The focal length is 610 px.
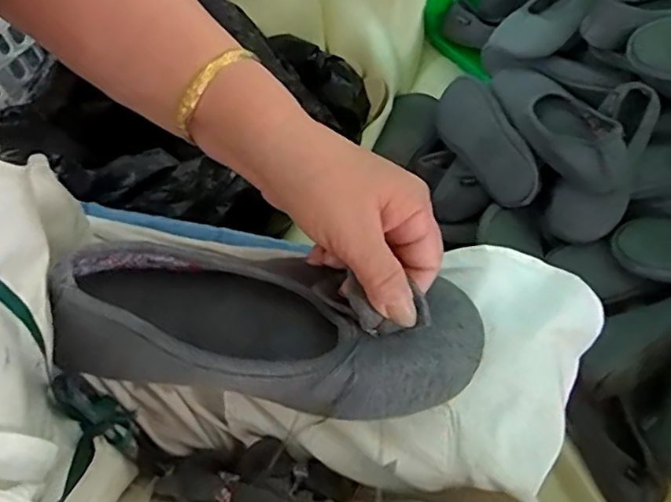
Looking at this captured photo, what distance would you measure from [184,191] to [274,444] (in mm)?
298

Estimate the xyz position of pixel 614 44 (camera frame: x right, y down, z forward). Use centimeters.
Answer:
(38.9, -28.8, 84.2)

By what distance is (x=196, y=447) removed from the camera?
396mm

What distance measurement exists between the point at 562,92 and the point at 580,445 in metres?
0.46

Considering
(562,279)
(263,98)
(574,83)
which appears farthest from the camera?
(574,83)

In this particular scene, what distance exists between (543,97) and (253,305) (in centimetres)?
62.7

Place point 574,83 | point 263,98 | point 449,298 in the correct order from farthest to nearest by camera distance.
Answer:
point 574,83
point 449,298
point 263,98

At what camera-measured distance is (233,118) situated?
0.31 meters

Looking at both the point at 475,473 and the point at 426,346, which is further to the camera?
the point at 475,473

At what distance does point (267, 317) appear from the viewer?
0.35 metres

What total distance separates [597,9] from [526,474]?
70.2 centimetres

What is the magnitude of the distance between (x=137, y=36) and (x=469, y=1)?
0.81 meters

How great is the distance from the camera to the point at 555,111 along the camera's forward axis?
0.83 metres

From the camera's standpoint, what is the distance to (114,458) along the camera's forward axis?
1.163ft

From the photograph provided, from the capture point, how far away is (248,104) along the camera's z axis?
1.026 feet

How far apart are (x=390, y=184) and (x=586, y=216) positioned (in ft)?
1.83

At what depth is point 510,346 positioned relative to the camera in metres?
0.36

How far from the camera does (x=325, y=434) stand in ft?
1.23

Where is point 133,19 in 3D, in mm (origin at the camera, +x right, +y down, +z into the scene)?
(-106, -122, 320)

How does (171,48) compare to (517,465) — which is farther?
(517,465)

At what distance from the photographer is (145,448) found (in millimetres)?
386

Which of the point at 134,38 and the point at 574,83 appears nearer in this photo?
the point at 134,38

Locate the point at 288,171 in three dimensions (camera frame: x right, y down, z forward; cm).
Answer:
(-2.3, -4.0, 30.4)
